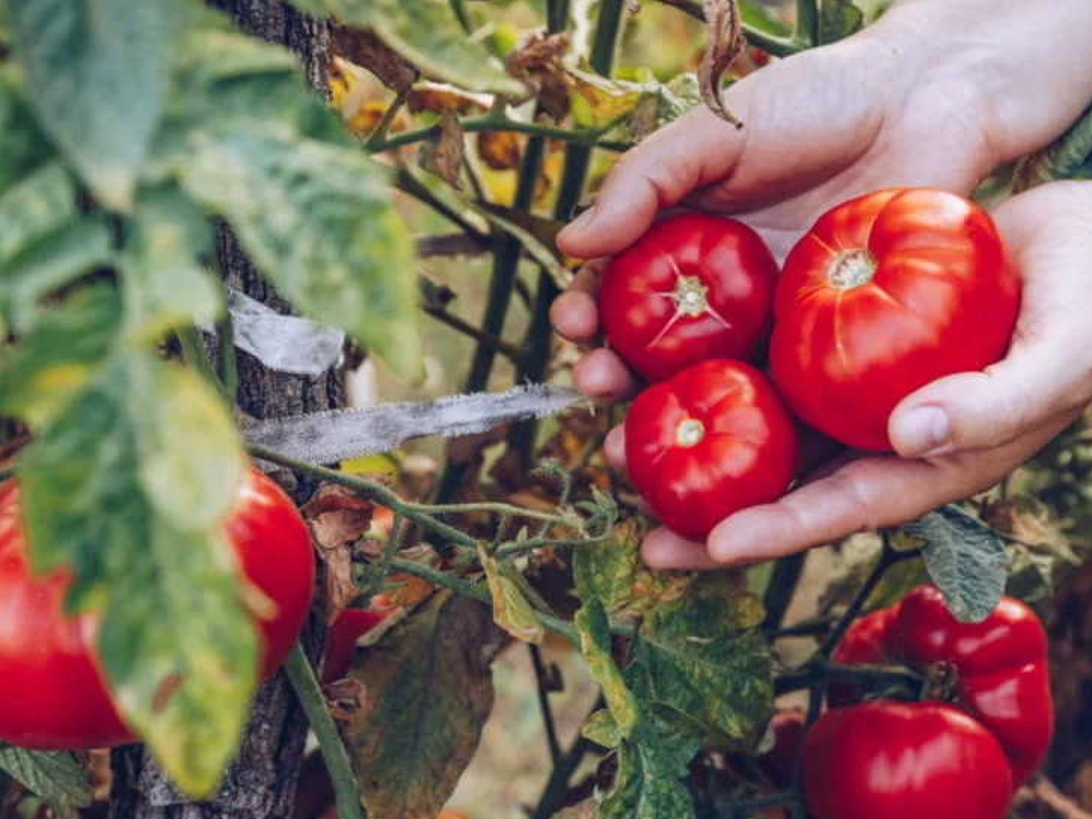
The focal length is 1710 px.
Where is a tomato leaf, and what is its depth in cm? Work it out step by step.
Location: (151, 554)
Opposite edges: (107, 362), (202, 795)
Size in pixels = √((202 - 107)² + (795 - 362)²) = 443 px
Physical size ≈ 9.1 cm
Depth = focal length × physical size / size in pixels = 1710 × 9.1 / 443 = 35.1 cm
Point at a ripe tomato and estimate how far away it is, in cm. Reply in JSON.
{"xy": [56, 647], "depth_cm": 44.3}
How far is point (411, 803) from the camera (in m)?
0.606
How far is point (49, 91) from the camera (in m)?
0.359
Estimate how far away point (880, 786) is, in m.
0.659
